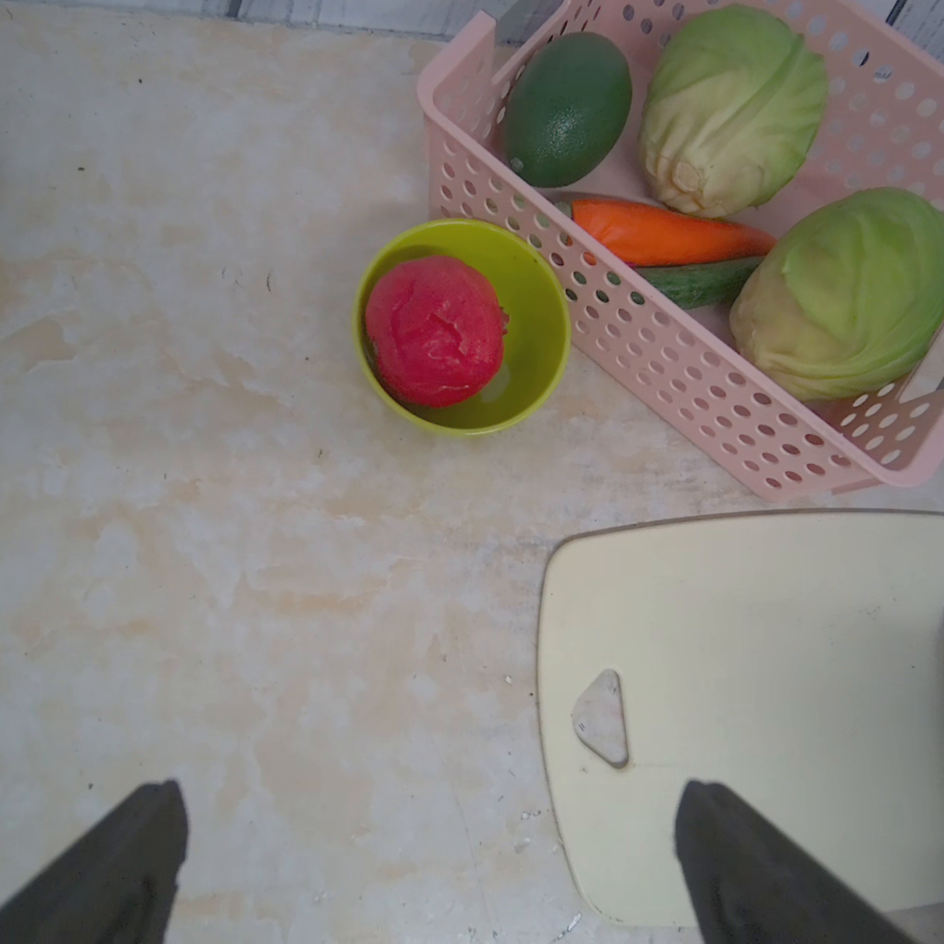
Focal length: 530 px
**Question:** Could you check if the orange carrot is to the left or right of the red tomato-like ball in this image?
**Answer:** Right

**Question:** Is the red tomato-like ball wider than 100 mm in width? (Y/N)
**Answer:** N

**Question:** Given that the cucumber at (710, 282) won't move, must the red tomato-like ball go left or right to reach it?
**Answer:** Right

